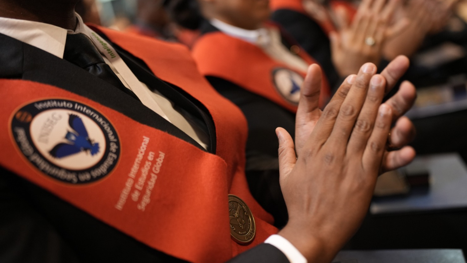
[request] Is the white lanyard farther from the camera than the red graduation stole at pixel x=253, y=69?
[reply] No.
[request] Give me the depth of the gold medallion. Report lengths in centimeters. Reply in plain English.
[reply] I'd say 63.9 centimetres.
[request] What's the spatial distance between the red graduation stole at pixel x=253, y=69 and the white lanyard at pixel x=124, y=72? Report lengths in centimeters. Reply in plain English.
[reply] They're about 35.7 centimetres apart.
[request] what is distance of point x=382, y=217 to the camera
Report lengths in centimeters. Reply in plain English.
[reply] Point x=382, y=217 sits about 86.5 centimetres away.
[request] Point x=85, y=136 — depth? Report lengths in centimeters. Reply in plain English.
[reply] I'd say 55.9 centimetres.
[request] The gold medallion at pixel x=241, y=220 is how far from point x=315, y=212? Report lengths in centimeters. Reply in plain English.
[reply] It's about 10.2 centimetres.
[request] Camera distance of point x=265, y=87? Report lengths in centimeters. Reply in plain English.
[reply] 97.3 centimetres.
